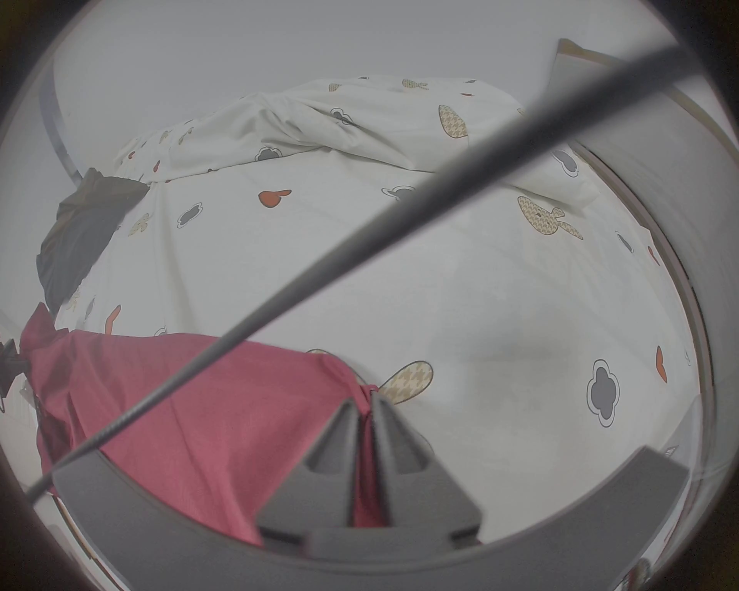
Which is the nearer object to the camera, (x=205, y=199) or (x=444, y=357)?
(x=444, y=357)

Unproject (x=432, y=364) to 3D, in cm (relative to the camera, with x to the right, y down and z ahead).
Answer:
(3.5, 3.8, 10.3)

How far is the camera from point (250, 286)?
13.3 centimetres

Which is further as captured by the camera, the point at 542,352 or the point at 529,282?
the point at 529,282

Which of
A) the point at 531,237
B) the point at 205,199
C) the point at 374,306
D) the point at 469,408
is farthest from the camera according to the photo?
the point at 205,199

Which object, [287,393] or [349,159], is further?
[349,159]

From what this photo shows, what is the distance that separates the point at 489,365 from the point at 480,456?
5.1 centimetres

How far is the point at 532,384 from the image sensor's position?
0.092 metres

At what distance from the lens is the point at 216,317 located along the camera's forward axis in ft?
0.400

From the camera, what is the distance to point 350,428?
66 millimetres

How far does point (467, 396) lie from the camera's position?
9.4 cm

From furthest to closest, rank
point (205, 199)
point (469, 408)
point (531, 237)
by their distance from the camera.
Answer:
1. point (205, 199)
2. point (531, 237)
3. point (469, 408)

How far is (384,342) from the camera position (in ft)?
0.364

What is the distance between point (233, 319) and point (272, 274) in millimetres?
43

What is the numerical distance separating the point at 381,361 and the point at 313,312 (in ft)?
0.168

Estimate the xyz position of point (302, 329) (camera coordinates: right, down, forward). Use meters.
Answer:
(-0.040, 0.021, 0.117)

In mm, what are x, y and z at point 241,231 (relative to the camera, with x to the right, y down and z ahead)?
(-119, -60, 163)

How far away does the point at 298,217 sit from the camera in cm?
16.6

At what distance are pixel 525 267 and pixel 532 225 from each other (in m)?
0.065

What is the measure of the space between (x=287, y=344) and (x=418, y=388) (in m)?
0.079

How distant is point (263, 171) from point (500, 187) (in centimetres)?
30.5

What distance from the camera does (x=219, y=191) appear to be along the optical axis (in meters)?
0.219

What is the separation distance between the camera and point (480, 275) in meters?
0.130
